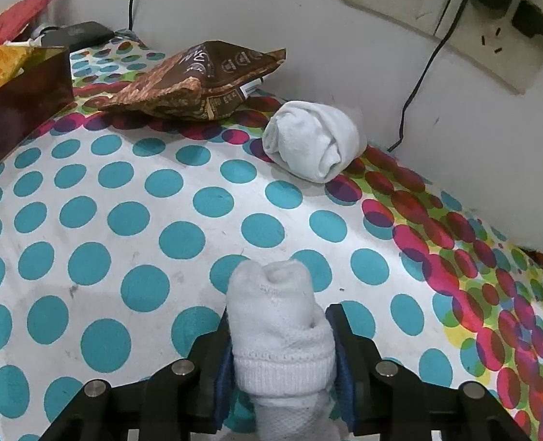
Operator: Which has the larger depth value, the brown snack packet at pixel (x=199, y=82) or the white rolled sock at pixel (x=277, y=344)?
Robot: the brown snack packet
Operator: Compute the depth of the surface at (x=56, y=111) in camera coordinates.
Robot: 21 centimetres
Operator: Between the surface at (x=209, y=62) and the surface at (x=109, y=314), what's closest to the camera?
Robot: the surface at (x=109, y=314)
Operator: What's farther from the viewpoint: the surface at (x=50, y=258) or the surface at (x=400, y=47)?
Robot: the surface at (x=400, y=47)
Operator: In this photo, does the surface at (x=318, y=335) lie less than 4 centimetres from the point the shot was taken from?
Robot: nope
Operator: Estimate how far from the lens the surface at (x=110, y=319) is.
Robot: 11 centimetres
